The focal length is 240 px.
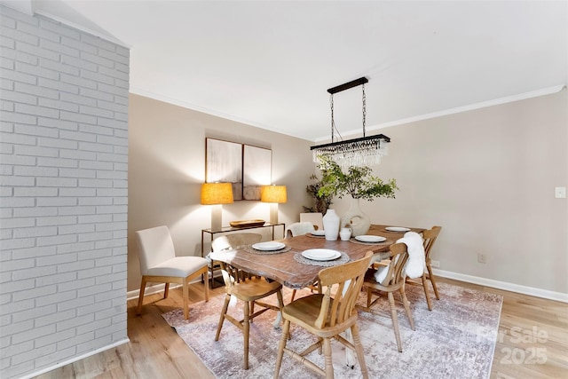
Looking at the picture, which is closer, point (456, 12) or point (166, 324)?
point (456, 12)

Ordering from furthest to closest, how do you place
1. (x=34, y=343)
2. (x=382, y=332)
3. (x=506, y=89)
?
(x=506, y=89) > (x=382, y=332) > (x=34, y=343)

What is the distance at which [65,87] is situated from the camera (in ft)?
5.56

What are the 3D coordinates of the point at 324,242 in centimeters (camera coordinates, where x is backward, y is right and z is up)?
(-227, 38, -51)

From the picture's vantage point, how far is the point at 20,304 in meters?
1.52

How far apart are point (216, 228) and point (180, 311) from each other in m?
1.10

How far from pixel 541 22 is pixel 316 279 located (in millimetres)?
2358

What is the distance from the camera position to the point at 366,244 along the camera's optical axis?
2.18 meters

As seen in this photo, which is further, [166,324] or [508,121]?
[508,121]

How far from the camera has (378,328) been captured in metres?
2.12

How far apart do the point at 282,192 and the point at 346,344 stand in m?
2.69

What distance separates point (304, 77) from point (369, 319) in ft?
8.17

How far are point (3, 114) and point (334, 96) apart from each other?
288cm

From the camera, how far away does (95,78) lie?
182 centimetres

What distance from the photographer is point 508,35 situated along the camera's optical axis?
180 centimetres

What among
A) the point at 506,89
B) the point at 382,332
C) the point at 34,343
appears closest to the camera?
the point at 34,343

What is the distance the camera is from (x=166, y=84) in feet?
8.71

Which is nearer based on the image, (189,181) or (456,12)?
(456,12)

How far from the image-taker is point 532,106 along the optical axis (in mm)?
2867

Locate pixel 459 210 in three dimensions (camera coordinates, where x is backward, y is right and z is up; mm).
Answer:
(-3344, 2463, -299)

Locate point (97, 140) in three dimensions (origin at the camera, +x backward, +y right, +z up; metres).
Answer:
(-1.81, -1.42, 0.37)

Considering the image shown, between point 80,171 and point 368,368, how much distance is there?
2483 mm

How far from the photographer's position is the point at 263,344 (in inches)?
74.9
